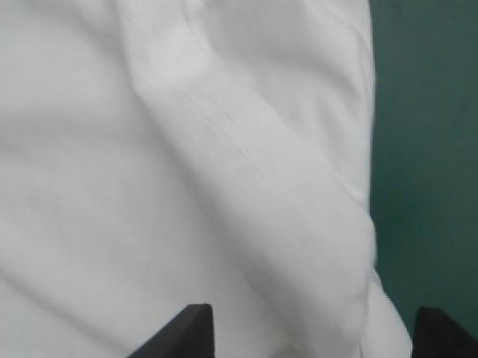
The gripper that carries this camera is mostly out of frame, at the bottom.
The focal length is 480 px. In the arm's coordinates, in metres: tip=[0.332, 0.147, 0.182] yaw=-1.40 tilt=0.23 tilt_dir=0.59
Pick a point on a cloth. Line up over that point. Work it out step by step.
Cloth: at (183, 142)
Spot straight below the gripper: (328, 266)
Error right in the picture ≈ -0.062 m
Error up in the picture ≈ 0.048 m
Picture right, in the arm's axes = (cos(yaw), sin(yaw)) = (cos(-1.40), sin(-1.40)) = (0.170, -0.985)
Picture up, in the arm's axes = (-sin(yaw), cos(yaw)) = (0.985, 0.170)
Move = error right × picture right + error up × picture up = -0.062 × (0.170, -0.985) + 0.048 × (0.985, 0.170) = (0.037, 0.069) m
Goal = tip + move = (0.332, 0.147) + (0.037, 0.069) = (0.369, 0.216) m
Length of the move = √(0.037² + 0.069²) = 0.078 m
Lined up already (within 0.02 m)? 0.078 ≥ 0.02, so no
